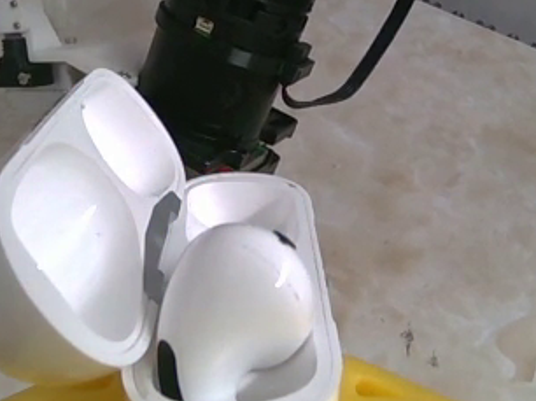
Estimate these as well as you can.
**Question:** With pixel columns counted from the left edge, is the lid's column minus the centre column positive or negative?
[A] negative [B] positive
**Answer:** [A] negative

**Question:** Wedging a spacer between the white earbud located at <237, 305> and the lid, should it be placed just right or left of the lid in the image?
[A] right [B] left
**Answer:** [A] right

